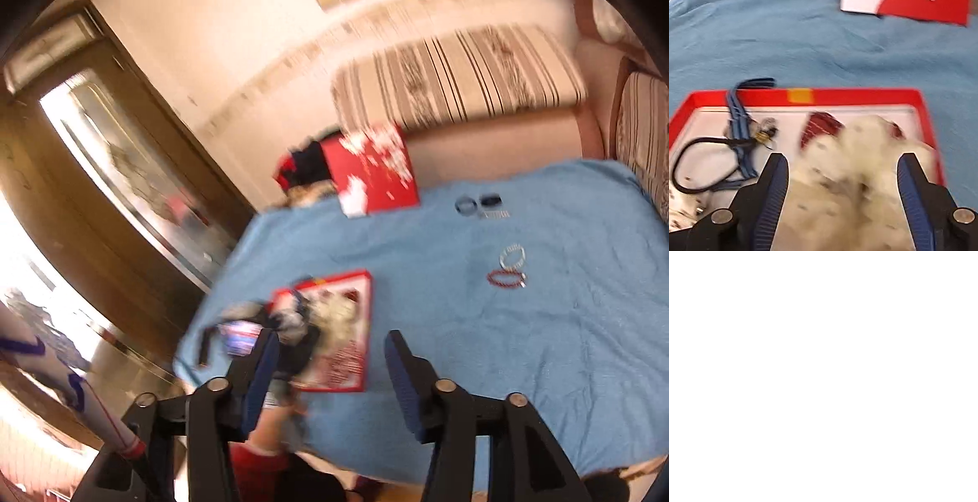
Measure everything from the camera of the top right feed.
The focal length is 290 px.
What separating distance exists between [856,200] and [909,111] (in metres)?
0.14

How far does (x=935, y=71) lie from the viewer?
0.34 meters

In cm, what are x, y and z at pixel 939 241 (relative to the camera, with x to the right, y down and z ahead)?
(3.1, 3.3, 7.1)

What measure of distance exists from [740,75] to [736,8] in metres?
0.25

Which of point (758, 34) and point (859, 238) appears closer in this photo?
point (859, 238)

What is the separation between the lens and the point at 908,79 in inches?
13.14

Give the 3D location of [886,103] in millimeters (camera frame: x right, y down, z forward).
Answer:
(65, -22, 292)

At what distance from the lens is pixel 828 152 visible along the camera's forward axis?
196 mm

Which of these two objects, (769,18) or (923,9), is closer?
(923,9)

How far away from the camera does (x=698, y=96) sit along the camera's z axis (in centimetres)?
31.6

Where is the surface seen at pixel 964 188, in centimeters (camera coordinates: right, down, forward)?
(11.8, 5.7, 22.1)

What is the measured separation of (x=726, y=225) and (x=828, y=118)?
0.580ft

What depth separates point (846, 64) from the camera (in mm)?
359

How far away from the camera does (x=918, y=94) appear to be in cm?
27.6

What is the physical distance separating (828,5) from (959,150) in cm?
38.0

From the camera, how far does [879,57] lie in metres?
0.36

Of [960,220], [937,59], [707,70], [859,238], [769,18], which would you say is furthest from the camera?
[769,18]

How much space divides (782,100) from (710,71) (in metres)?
0.15

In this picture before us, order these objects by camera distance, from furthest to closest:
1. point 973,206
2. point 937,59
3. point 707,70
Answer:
point 707,70, point 937,59, point 973,206

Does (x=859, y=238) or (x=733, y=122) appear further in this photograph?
(x=733, y=122)

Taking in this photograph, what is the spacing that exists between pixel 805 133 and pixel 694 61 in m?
0.27

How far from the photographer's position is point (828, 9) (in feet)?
1.65

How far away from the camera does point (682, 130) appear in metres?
0.30
